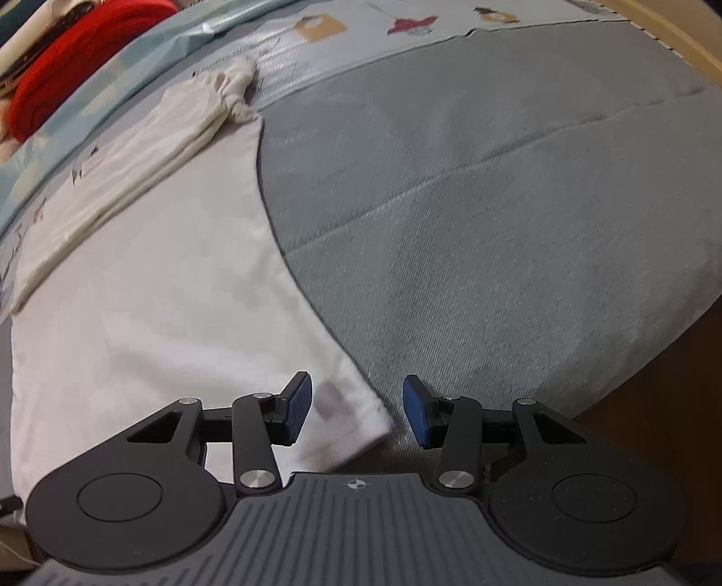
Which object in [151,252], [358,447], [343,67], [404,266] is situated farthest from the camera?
[343,67]

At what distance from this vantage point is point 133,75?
0.47 meters

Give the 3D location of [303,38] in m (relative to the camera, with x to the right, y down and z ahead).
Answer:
(-0.079, -0.381, 0.372)

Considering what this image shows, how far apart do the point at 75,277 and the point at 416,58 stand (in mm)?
449

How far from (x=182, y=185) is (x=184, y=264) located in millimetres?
105

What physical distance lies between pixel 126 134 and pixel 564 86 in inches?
23.61

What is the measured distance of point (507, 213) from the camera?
0.659ft

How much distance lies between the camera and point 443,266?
0.20m

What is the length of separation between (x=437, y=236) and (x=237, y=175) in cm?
18.2

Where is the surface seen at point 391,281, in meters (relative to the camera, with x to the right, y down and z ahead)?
(0.020, -0.012, 0.201)

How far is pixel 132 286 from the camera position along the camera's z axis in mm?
249

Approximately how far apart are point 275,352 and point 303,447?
0.06m

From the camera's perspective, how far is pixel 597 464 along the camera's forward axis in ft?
0.17

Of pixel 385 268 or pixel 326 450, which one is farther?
pixel 385 268

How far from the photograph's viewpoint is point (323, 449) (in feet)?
0.56

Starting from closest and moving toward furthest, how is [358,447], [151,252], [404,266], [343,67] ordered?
[358,447], [404,266], [151,252], [343,67]

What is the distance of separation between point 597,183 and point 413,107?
0.552 ft

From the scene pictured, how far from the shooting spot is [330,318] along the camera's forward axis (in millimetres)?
201

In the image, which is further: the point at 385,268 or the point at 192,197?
the point at 192,197

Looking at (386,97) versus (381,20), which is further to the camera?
(381,20)

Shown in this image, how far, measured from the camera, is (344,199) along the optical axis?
0.23 meters

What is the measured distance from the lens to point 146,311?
0.777 feet

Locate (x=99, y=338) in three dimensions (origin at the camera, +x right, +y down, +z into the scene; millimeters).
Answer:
(-235, 33, 239)
